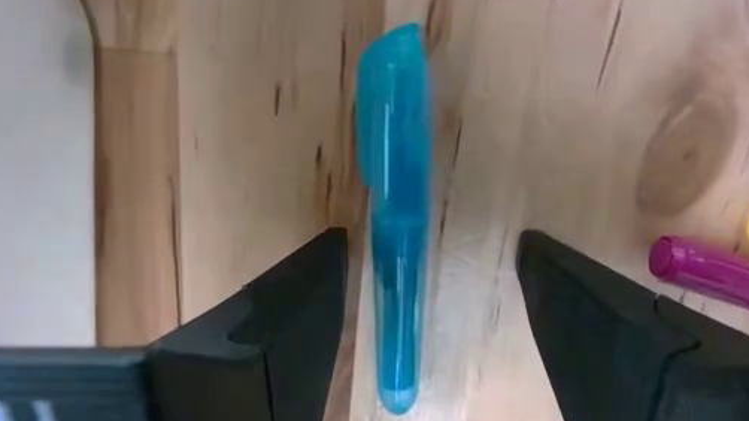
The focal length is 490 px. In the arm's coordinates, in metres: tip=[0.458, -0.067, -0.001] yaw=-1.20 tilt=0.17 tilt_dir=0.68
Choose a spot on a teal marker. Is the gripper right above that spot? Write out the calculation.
Teal marker: at (393, 220)
Where the gripper would land: (445, 256)
Offset right in the image ≈ -0.010 m
Offset up in the image ≈ 0.015 m
Image right, in the arm's axes = (cos(yaw), sin(yaw)) = (cos(-1.20), sin(-1.20)) = (0.362, -0.932)
Image up, in the arm's axes = (-sin(yaw), cos(yaw)) = (0.932, 0.362)
Move = offset right × image right + offset up × image up = -0.010 × (0.362, -0.932) + 0.015 × (0.932, 0.362) = (0.010, 0.015) m
New position = tip + move = (0.458, -0.067) + (0.010, 0.015) = (0.468, -0.052) m
Length of the move = √(0.010² + 0.015²) = 0.018 m
Lined up (within 0.02 m)? 0.018 < 0.02, so yes
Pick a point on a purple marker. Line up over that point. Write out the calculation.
Purple marker: at (748, 287)
Where the gripper would land: (445, 256)
Offset right in the image ≈ 0.053 m
Offset up in the image ≈ 0.003 m
Image right, in the arm's axes = (cos(yaw), sin(yaw)) = (cos(-1.20), sin(-1.20)) = (0.362, -0.932)
Image up, in the arm's axes = (-sin(yaw), cos(yaw)) = (0.932, 0.362)
Move = offset right × image right + offset up × image up = 0.053 × (0.362, -0.932) + 0.003 × (0.932, 0.362) = (0.022, -0.048) m
New position = tip + move = (0.458, -0.067) + (0.022, -0.048) = (0.480, -0.115) m
Length of the move = √(0.022² + (-0.048)²) = 0.053 m
Lined up already (within 0.02 m)? 0.053 ≥ 0.02, so no
